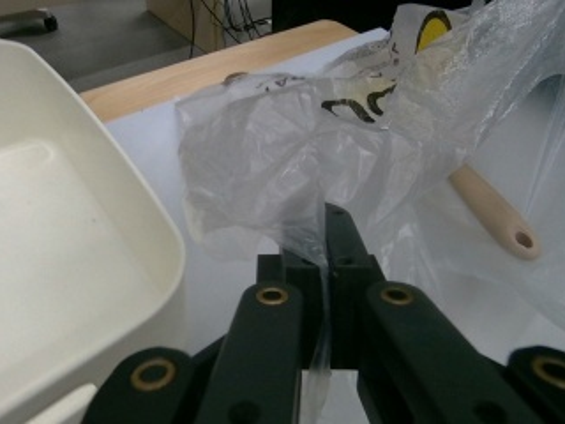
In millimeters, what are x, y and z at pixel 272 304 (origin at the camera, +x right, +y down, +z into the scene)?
(-2, 17, 69)

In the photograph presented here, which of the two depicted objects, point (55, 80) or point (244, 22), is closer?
point (55, 80)

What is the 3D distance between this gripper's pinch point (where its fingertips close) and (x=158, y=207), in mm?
106

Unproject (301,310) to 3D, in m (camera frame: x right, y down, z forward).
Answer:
(0.003, 0.017, 0.068)

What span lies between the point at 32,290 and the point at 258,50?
0.435 metres

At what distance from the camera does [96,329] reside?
23.9 cm

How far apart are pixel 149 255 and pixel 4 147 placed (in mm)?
193

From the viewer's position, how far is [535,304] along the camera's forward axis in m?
0.273

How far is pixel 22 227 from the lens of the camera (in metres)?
0.282

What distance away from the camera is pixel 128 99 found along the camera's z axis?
0.436 m

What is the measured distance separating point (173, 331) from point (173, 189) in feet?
0.527

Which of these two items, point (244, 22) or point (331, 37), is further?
point (244, 22)

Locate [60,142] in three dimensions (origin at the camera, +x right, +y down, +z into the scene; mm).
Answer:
(-196, -62, 329)

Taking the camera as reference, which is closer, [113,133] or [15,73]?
[15,73]

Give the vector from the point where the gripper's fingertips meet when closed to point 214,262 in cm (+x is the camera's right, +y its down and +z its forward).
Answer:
(-5.8, 3.1, 17.0)

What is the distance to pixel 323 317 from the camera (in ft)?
0.267

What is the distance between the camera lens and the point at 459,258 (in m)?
0.287

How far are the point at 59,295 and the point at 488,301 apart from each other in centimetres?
29.4

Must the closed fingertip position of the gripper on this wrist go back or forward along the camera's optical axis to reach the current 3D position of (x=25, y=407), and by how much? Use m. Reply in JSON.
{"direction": "forward", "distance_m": 0.021}

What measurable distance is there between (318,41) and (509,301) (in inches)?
18.32

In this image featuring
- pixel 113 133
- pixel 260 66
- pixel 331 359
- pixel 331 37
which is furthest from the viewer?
pixel 331 37

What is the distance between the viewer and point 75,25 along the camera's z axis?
1725mm

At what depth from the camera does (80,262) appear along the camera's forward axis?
0.269 meters

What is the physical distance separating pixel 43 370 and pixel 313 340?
214 mm

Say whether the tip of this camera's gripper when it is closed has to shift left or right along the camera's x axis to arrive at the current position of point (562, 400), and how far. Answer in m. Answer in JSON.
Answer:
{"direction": "right", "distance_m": 0.030}

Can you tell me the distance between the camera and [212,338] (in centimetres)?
24.6

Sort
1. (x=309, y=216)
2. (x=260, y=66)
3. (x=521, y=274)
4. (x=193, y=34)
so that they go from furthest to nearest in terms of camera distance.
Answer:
(x=193, y=34), (x=260, y=66), (x=521, y=274), (x=309, y=216)
